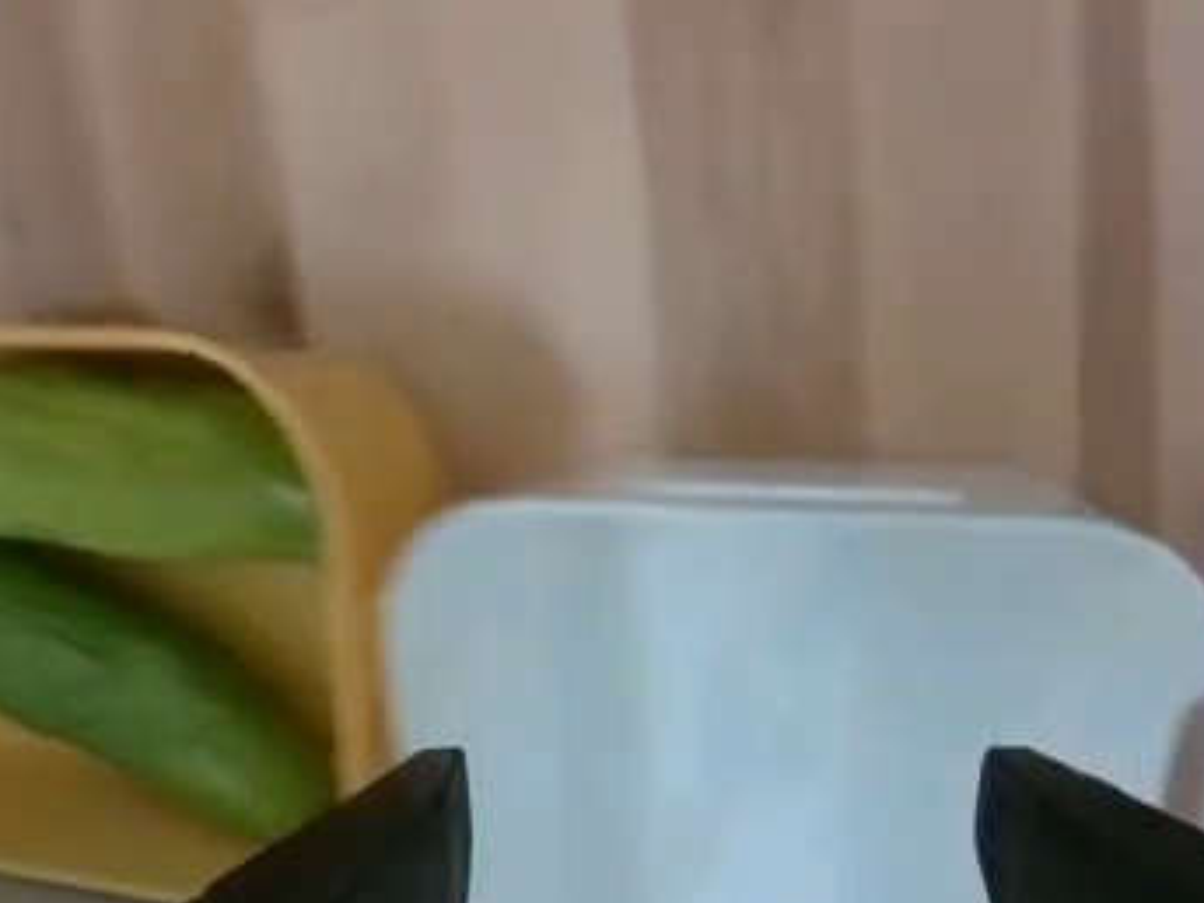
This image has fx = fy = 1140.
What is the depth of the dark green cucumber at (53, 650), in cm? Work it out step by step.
Physical span ~ 4.0 cm
Edges: (21, 721), (85, 582)
Span in pixels = sqrt((85 - 21)**2 + (721 - 582)**2) = 153 px
Distance = focal length * physical span / span in pixels = 1140 * 4.0 / 153 = 29.8 cm
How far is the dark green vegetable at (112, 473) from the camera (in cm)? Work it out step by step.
Physical span ~ 3.9 cm
Edges: (104, 552), (122, 381)
Span in pixels = sqrt((122 - 104)**2 + (552 - 381)**2) = 172 px
Distance = focal length * physical span / span in pixels = 1140 * 3.9 / 172 = 25.8 cm
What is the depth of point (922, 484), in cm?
25.3
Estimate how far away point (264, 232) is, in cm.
27.5
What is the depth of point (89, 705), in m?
0.284
